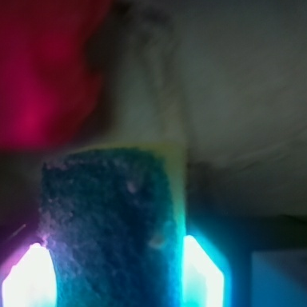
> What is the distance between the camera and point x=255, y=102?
~7.9 centimetres.
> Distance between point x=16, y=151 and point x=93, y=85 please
~3.2 centimetres.
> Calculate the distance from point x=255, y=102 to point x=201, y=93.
~1.5 centimetres.
